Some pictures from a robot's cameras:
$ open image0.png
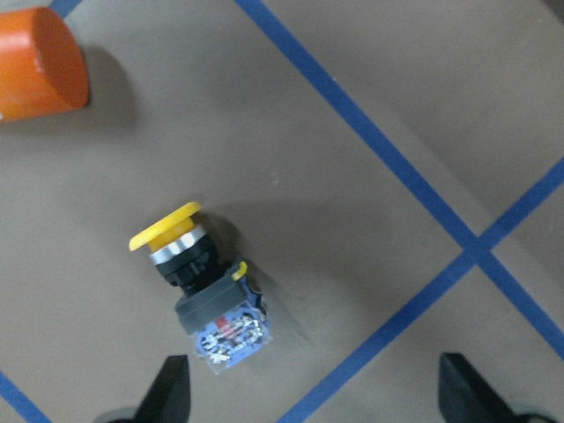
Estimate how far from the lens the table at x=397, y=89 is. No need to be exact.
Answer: ~213mm
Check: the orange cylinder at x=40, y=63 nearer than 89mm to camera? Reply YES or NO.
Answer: NO
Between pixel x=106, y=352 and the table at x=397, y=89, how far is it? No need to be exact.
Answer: ~210mm
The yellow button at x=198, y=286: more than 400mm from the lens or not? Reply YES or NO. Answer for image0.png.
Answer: NO
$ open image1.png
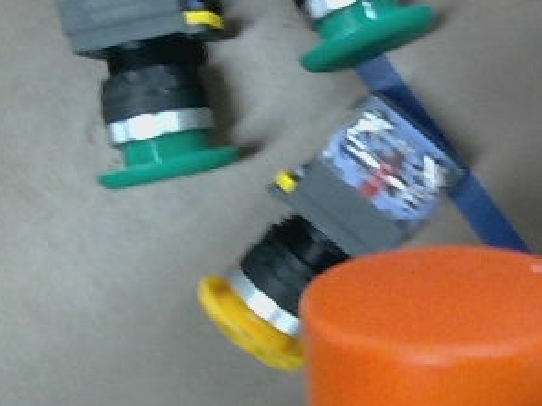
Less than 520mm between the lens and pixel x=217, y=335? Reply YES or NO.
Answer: YES
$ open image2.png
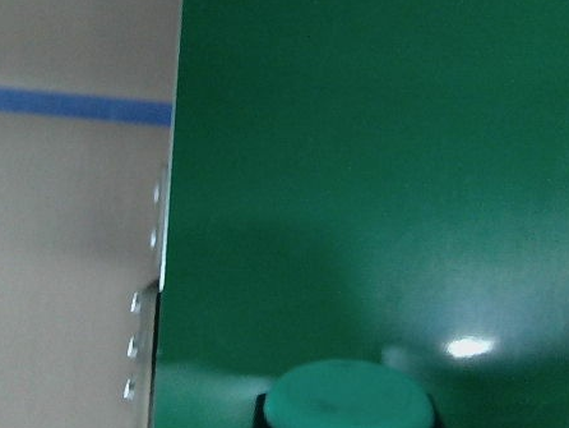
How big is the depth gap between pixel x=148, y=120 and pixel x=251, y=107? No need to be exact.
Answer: ~72mm
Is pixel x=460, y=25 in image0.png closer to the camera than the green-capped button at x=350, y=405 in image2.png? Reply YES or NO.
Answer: NO
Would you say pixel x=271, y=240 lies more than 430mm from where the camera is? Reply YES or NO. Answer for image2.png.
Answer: NO
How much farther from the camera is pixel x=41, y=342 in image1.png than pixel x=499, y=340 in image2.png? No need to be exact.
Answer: 89mm
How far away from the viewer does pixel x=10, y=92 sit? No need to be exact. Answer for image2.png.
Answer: ~255mm
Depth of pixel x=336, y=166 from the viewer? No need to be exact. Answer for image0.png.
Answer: ~216mm
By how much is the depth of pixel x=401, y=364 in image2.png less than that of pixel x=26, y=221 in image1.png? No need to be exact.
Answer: 83mm
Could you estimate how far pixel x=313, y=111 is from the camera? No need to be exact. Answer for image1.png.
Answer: ~255mm
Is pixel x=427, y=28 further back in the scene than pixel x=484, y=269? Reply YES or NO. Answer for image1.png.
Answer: YES
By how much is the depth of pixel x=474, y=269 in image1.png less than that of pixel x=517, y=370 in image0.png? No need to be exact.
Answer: 76mm
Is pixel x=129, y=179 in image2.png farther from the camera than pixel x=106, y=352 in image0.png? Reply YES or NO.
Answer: YES
